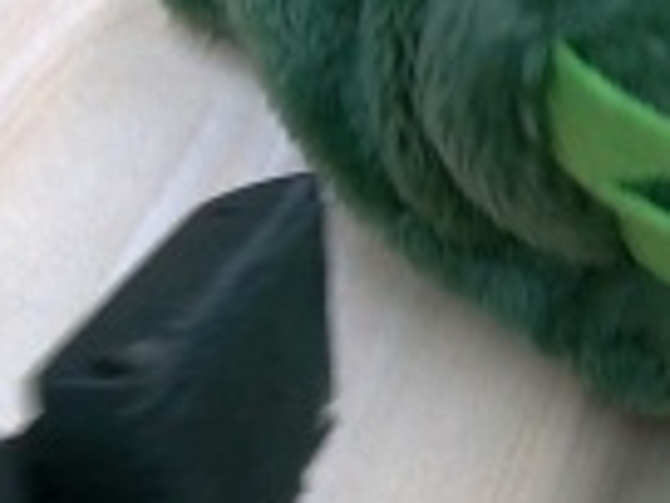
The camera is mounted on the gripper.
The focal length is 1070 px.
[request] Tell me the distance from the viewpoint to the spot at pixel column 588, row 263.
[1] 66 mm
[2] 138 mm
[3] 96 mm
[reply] 2
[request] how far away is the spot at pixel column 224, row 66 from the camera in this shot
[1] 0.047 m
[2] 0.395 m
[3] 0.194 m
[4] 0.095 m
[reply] 3
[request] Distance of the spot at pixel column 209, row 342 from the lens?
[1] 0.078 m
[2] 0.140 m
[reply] 1
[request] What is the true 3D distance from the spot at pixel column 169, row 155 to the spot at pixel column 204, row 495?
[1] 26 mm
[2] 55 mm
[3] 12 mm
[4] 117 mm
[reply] 4
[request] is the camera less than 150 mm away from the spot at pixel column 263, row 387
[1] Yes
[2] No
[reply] 1
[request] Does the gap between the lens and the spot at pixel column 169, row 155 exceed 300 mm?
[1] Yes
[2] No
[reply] 2
